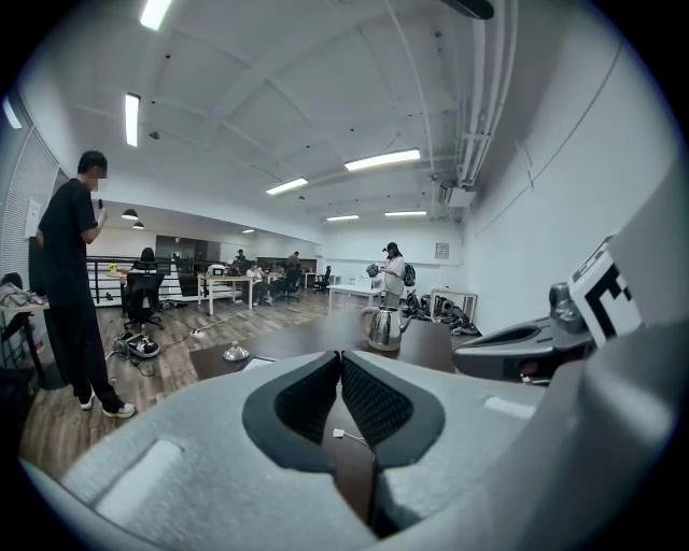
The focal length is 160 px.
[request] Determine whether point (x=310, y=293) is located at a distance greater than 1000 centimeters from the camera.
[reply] nope
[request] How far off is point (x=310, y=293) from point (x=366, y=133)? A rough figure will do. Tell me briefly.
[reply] Roughly 529 centimeters in a straight line.
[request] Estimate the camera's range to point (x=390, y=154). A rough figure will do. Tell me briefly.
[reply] 201 centimeters from the camera.
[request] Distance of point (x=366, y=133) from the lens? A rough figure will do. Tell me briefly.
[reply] 243 centimeters, roughly.
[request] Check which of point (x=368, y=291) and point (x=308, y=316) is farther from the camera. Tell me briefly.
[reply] It would be point (x=308, y=316).
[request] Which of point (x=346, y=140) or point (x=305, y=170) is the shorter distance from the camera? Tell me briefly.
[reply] That's point (x=346, y=140).
